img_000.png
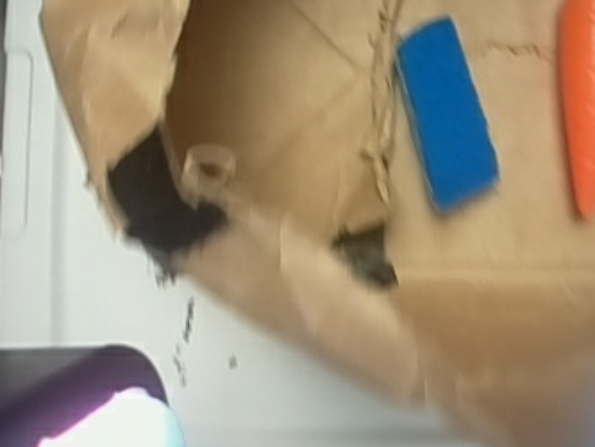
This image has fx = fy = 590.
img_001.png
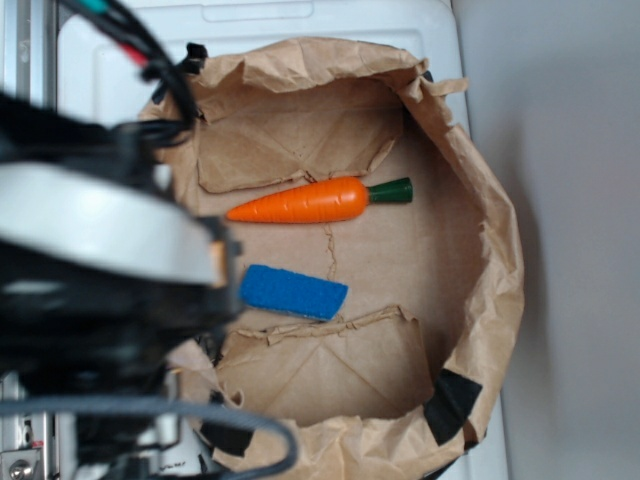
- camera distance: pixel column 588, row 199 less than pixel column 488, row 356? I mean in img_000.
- no
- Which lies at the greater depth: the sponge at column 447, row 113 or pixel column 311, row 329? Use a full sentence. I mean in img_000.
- When the sponge at column 447, row 113 and pixel column 311, row 329 are compared by camera distance, the farther is the sponge at column 447, row 113.
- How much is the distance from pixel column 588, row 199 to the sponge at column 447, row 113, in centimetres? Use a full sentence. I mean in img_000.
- A straight line from pixel column 588, row 199 to the sponge at column 447, row 113 would be 6.8 cm long.
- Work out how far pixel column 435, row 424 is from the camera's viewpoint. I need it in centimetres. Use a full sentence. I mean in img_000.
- Pixel column 435, row 424 has a depth from the camera of 24.2 cm.
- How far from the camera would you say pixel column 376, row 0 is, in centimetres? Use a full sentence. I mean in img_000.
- Measured from the camera, pixel column 376, row 0 is 24.2 cm away.
